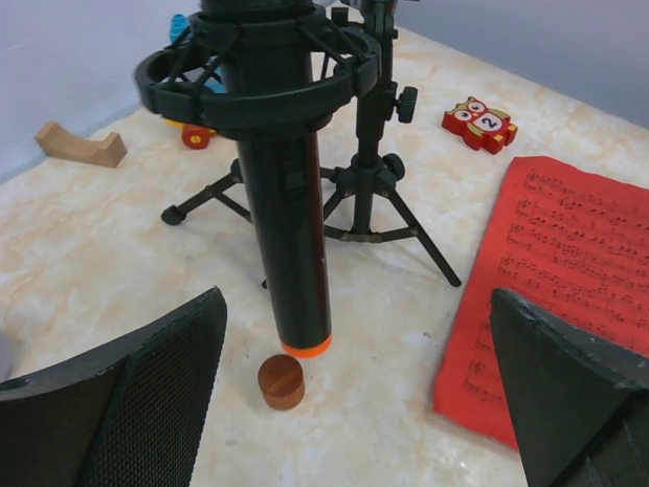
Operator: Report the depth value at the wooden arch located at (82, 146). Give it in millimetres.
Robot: 464
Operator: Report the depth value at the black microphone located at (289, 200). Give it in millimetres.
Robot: 204
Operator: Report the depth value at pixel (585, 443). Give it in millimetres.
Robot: 84
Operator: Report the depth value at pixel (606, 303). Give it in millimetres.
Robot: 353
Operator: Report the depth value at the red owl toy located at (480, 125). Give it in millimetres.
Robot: 465
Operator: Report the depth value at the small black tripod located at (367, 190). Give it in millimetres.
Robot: 331
